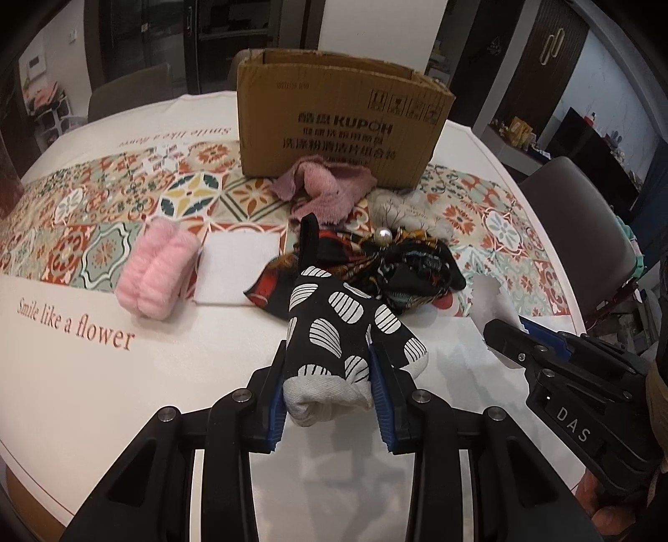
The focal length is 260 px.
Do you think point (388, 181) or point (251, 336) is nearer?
point (251, 336)

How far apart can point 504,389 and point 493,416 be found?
0.677 feet

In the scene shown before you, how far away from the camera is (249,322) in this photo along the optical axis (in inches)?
8.25

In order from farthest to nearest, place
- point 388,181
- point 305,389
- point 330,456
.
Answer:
1. point 388,181
2. point 330,456
3. point 305,389

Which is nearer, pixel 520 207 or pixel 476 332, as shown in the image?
pixel 476 332

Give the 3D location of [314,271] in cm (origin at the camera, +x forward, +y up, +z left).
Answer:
(14.0, 0.7, 0.9)

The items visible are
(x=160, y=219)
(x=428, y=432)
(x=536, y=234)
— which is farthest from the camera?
(x=536, y=234)

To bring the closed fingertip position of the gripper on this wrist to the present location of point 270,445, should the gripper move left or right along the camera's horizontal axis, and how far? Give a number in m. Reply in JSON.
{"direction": "left", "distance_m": 0.017}

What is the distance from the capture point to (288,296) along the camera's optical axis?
0.714ft

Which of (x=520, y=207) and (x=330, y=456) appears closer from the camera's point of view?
(x=330, y=456)

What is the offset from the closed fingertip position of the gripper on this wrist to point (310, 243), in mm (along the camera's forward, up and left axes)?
(30, 60, 12)

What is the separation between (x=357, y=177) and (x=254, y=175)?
0.13 m

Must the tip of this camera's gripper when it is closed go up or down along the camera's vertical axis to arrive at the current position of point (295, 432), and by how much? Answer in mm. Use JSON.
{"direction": "down", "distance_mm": 77}

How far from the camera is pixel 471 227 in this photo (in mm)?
321

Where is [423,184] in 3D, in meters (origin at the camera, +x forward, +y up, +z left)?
(0.353, 0.150, -0.140)

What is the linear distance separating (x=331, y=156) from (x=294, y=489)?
1.093ft

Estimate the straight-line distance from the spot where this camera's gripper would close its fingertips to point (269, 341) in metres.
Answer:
0.09

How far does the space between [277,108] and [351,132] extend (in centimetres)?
8.6

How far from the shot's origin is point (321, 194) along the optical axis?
236 mm

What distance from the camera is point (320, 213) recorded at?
240 millimetres

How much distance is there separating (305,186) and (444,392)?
0.24 metres

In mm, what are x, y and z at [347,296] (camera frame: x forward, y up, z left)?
(128, -6, -8)

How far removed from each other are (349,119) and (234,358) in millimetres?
260

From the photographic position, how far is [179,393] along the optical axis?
168mm

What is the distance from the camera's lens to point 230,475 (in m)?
0.04

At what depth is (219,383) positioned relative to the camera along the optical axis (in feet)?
0.59

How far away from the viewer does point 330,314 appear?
0.366 feet
